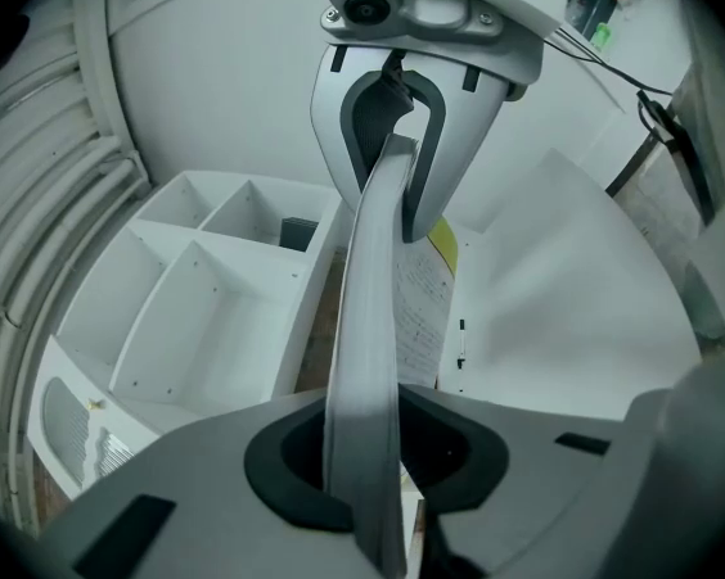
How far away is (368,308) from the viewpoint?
0.080m

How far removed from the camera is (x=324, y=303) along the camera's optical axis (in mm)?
686

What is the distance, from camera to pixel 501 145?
0.557 m

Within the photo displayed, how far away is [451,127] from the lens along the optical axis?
6.7 centimetres

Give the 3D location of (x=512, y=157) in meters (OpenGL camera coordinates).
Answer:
(0.601, 0.537, -0.573)

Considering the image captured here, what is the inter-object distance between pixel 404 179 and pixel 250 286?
567mm

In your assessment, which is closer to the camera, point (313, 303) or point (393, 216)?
point (393, 216)

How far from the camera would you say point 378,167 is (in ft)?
0.328

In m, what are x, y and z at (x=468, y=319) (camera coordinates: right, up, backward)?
(0.360, -0.101, -0.609)

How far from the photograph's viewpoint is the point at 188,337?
417 mm

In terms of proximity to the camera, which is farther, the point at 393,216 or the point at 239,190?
the point at 239,190

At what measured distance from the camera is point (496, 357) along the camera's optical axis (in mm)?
444

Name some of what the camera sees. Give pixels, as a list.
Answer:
- white boxy shelf [147, 240]

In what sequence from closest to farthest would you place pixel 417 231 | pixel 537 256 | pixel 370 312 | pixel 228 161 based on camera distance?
pixel 370 312 → pixel 417 231 → pixel 537 256 → pixel 228 161

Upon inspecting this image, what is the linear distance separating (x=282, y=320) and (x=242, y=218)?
360 mm

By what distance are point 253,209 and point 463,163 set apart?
2.371 ft

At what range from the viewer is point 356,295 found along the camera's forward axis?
7.9cm

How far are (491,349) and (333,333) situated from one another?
488 millimetres
